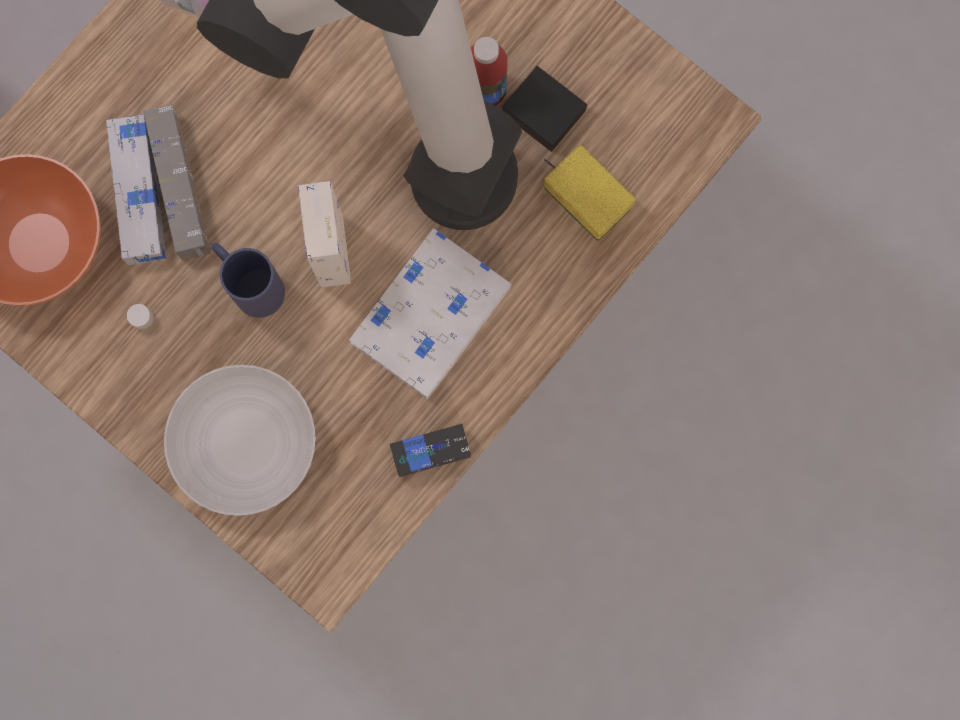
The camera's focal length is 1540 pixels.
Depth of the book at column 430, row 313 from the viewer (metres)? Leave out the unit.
1.94
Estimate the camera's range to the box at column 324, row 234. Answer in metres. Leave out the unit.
1.81
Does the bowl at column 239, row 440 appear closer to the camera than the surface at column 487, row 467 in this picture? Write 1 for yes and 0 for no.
1
